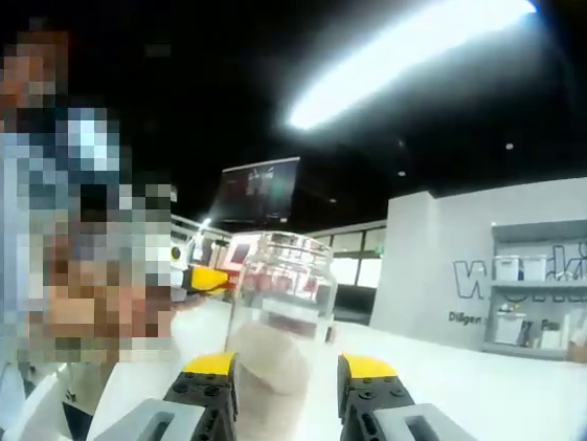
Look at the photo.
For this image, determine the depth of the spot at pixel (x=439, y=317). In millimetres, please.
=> about 2088 mm
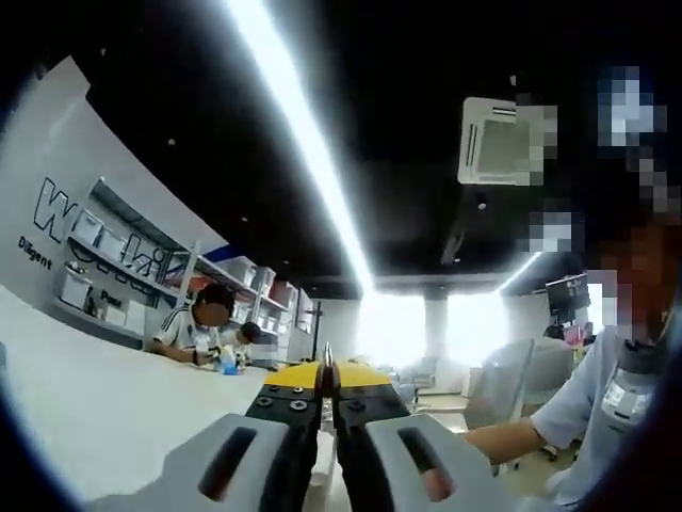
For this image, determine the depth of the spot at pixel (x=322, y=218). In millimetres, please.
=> about 2985 mm
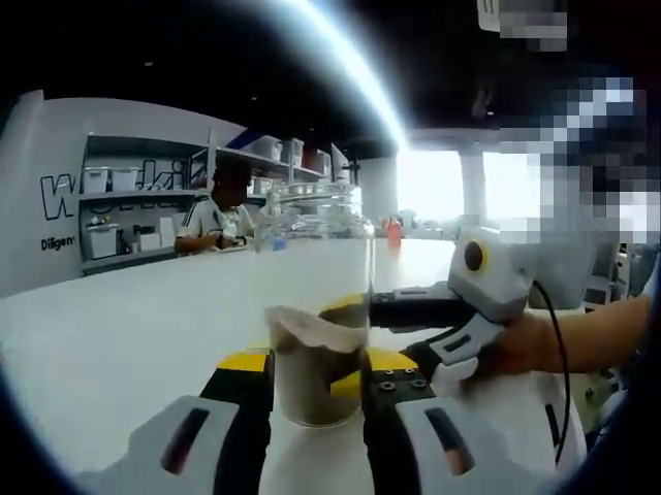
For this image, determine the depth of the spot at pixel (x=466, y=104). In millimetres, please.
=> about 2415 mm
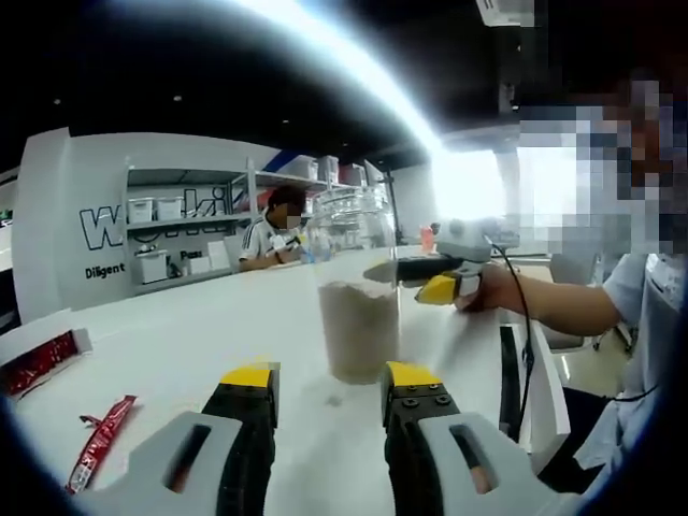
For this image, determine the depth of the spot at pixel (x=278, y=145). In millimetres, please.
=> about 3473 mm
